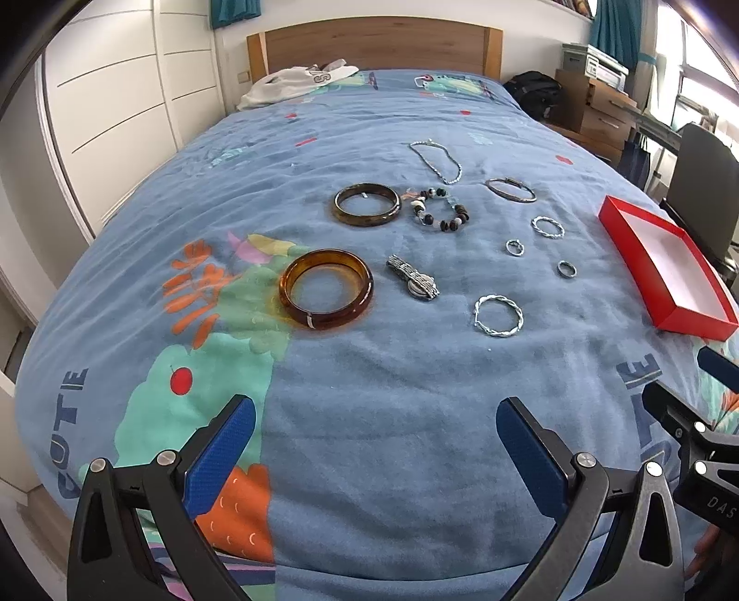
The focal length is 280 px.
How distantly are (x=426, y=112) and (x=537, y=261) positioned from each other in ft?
2.18

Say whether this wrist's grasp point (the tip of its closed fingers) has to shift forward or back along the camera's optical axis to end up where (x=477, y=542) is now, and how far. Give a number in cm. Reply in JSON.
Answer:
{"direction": "back", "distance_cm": 1.9}

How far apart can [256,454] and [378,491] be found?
0.250 feet

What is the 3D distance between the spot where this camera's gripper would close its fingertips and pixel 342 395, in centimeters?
4.5

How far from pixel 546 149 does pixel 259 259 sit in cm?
66.3

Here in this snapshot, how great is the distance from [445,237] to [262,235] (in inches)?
7.23

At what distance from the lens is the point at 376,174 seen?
0.34 meters

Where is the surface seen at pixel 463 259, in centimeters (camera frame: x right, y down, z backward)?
(7.8, -4.9, -24.0)

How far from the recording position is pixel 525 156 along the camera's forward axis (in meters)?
0.44

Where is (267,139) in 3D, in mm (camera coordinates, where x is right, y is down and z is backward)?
(-240, -390, -513)

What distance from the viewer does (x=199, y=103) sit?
3.538 feet

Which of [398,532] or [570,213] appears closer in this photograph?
[398,532]

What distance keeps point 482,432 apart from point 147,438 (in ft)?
0.78

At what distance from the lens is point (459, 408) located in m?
0.16

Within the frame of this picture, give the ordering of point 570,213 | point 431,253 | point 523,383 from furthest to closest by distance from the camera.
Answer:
point 570,213 > point 431,253 > point 523,383

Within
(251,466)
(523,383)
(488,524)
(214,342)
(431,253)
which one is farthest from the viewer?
(431,253)

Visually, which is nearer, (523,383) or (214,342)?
(523,383)

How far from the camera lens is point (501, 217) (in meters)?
0.28

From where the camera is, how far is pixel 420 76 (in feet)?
3.36

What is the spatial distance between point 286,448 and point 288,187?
0.987 ft

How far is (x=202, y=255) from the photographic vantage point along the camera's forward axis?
26.2cm

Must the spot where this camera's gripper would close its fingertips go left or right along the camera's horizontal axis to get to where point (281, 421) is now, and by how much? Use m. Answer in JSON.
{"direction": "left", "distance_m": 0.057}

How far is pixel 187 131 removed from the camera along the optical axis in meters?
1.05

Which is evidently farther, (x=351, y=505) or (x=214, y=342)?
(x=214, y=342)

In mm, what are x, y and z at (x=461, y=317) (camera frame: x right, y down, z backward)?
(64, 2, -204)

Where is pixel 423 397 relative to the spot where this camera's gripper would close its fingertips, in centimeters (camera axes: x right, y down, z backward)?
(2.9, 1.5, -3.5)

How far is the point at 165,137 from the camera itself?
2.883 feet
